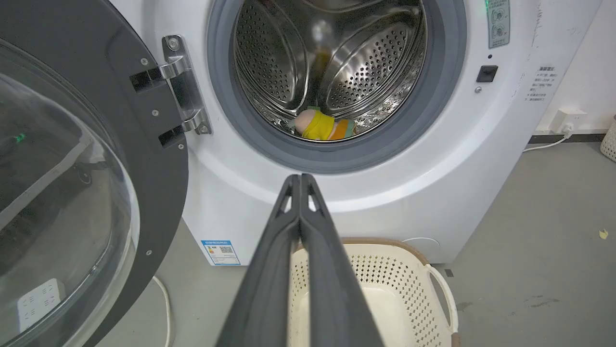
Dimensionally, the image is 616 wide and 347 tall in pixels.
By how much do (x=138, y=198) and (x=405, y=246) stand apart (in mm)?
478

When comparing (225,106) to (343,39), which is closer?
(225,106)

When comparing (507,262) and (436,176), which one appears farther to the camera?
(507,262)

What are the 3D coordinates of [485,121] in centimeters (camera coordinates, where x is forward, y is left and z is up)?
(34.4, -27.8, 7.0)

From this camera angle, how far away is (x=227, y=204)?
459 millimetres

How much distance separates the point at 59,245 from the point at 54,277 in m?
0.04

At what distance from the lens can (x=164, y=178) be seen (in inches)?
12.47

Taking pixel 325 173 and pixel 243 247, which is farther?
pixel 243 247

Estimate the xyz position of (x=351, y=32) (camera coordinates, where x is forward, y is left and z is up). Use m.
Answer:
(0.594, -0.127, 0.350)

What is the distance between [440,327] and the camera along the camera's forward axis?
15.30 inches

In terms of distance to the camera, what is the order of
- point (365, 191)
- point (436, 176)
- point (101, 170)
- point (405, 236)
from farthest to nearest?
point (405, 236)
point (365, 191)
point (436, 176)
point (101, 170)

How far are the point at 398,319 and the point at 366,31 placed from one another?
693 mm

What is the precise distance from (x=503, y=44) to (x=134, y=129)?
0.47 metres

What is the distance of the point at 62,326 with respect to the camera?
0.804 ft

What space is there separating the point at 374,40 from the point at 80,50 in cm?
61.0

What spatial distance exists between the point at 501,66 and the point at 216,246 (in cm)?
62.3

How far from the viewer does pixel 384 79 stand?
66.6 centimetres

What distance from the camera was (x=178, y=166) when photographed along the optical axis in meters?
0.33

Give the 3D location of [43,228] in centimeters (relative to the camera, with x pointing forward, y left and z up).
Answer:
(25.1, 29.0, -6.8)

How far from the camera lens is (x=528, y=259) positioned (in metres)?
0.59

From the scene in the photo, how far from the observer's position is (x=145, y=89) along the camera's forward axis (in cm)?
27.0

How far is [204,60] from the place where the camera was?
0.32m

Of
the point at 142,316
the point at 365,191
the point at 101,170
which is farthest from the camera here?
the point at 142,316
